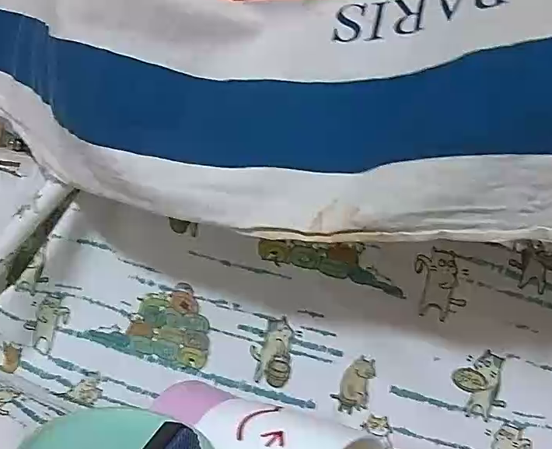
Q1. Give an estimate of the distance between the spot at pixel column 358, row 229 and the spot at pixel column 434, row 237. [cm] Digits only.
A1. 4.1

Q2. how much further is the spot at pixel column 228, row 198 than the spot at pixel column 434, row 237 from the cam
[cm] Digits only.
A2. 5.2

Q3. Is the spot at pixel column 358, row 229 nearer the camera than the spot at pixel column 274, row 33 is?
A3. yes

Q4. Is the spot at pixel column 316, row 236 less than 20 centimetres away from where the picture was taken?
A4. no

